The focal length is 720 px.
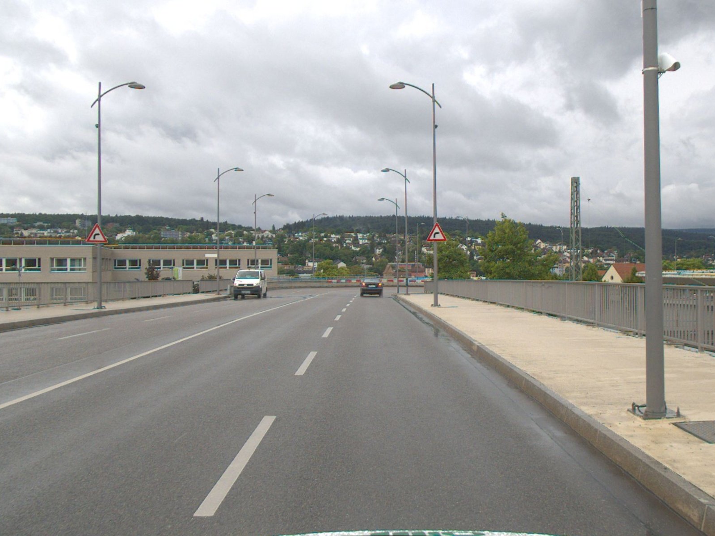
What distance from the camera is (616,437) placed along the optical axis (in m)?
5.93

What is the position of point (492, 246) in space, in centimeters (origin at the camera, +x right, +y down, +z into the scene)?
(1027, -152, 5437)

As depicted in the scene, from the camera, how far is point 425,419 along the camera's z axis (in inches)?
284

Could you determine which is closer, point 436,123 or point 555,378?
point 555,378

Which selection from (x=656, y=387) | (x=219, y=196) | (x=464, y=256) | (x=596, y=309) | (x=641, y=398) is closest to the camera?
(x=641, y=398)

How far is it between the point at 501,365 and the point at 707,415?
4.72 m

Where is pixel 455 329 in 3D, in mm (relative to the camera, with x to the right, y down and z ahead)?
(2361, 1418, 17346)

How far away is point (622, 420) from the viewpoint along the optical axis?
251 inches

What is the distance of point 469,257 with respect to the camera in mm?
62989

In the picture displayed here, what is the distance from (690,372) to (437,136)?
21158 millimetres

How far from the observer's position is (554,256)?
53.4 meters

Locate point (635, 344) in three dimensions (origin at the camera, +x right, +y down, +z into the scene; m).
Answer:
(4.74, 1.25, 12.11)

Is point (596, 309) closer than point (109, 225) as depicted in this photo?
Yes

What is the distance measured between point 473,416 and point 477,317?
13.0m

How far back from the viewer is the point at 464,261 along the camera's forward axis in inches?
2514

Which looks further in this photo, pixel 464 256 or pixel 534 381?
pixel 464 256

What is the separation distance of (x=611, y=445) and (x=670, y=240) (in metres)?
1.90

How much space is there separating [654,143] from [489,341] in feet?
24.1

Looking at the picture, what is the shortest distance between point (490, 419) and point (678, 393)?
82.7 inches

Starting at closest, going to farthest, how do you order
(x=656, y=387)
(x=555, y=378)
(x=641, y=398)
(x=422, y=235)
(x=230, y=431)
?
(x=230, y=431) → (x=641, y=398) → (x=656, y=387) → (x=555, y=378) → (x=422, y=235)

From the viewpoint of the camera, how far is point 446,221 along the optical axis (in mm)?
28947

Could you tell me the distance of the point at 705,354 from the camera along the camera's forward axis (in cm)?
1050

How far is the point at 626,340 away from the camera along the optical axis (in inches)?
504
